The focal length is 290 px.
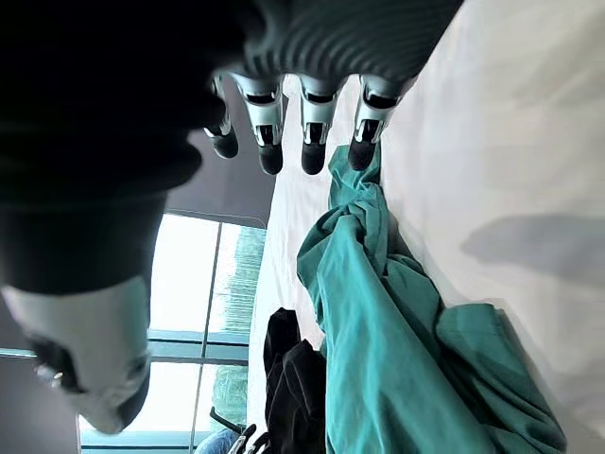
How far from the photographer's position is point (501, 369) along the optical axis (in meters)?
0.159

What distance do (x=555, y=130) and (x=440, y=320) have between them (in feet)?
0.430

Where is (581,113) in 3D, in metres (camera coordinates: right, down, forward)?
(0.144, -0.063, 0.141)

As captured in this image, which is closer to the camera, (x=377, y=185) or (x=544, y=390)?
(x=544, y=390)

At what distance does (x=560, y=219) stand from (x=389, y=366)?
0.418 feet

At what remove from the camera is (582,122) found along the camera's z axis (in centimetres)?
14.0

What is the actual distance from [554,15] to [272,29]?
7.64 inches

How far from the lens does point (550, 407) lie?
0.142 meters

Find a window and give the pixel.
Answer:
[203, 284]

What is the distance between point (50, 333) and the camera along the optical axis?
0.201 ft

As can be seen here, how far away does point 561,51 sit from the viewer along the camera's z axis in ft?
0.495

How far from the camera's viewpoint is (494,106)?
191mm

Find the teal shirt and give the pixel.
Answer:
[397, 341]

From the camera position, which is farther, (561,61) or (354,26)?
(561,61)

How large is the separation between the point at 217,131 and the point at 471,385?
7.93 inches

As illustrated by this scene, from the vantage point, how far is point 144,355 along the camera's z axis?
7.9cm

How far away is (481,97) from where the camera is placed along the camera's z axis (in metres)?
0.202

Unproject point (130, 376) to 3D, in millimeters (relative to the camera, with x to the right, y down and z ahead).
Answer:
(-45, 38, 78)

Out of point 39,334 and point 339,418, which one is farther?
point 339,418
